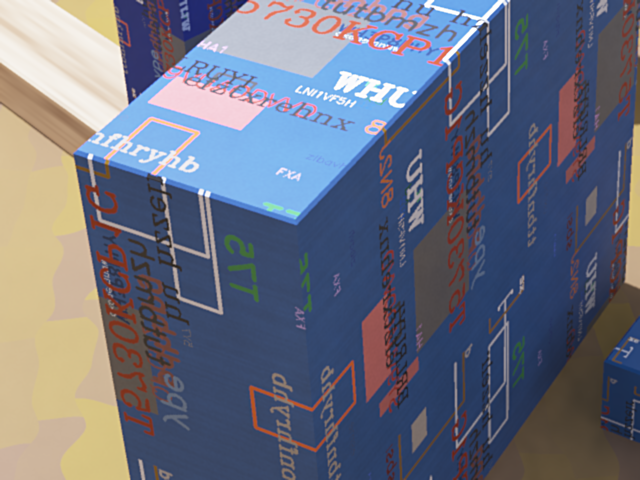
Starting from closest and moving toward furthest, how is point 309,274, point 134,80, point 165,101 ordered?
point 309,274
point 165,101
point 134,80

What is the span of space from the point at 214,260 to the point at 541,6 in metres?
0.124

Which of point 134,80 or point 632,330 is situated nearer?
point 632,330

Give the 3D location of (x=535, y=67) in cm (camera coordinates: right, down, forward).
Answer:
(5.7, -4.6, 48.9)

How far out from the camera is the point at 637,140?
26.71 inches

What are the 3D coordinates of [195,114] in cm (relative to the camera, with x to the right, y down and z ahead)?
(-2.9, -2.9, 42.7)

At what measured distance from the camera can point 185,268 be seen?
1.382 ft

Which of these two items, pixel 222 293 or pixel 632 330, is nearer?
pixel 222 293

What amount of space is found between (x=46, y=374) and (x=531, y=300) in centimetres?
16.3

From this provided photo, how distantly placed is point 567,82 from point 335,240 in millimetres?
128

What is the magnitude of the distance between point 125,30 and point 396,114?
0.665ft

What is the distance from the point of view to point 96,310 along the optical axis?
620mm

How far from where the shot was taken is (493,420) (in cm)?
53.8

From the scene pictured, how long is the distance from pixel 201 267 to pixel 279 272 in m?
0.022

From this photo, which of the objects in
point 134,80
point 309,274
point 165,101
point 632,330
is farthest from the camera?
point 134,80

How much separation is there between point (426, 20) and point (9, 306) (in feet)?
0.750

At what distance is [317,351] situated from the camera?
42.0 cm

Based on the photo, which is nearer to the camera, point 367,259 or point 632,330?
point 367,259

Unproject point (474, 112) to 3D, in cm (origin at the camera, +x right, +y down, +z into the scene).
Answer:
(3.9, -3.2, 46.1)

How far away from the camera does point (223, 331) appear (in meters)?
0.427

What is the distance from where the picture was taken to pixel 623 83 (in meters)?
0.555

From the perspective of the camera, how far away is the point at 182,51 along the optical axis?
58.1 centimetres

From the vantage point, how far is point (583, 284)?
576 mm
